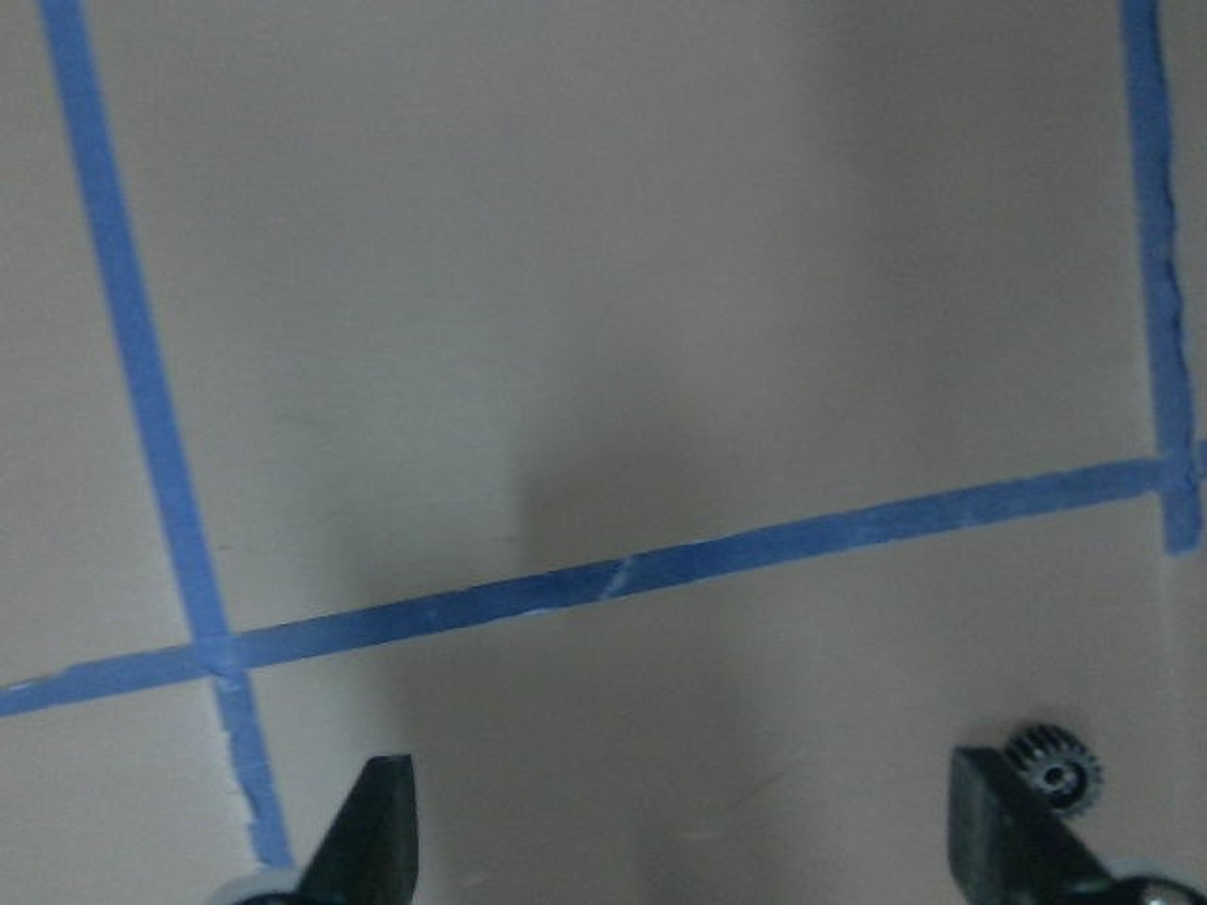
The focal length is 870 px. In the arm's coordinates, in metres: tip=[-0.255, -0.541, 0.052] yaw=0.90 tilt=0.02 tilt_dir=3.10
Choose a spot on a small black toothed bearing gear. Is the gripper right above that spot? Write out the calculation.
Small black toothed bearing gear: pixel (1049, 755)
Where the gripper would land: (661, 655)
Offset right in the picture ≈ 0.099 m
Offset up in the picture ≈ -0.028 m
Picture right, in the arm's axes = (cos(yaw), sin(yaw)) = (cos(0.90), sin(0.90)) = (0.622, 0.783)
Picture up, in the arm's axes = (-sin(yaw), cos(yaw)) = (-0.783, 0.622)
Move = offset right × picture right + offset up × picture up = 0.099 × (0.622, 0.783) + (-0.028) × (-0.783, 0.622) = (0.084, 0.060) m
New position = tip + move = (-0.255, -0.541) + (0.084, 0.060) = (-0.171, -0.481) m
Distance to move = √(0.084² + 0.060²) = 0.103 m
Lined up (within 0.02 m)? 0.103 ≥ 0.02, so no
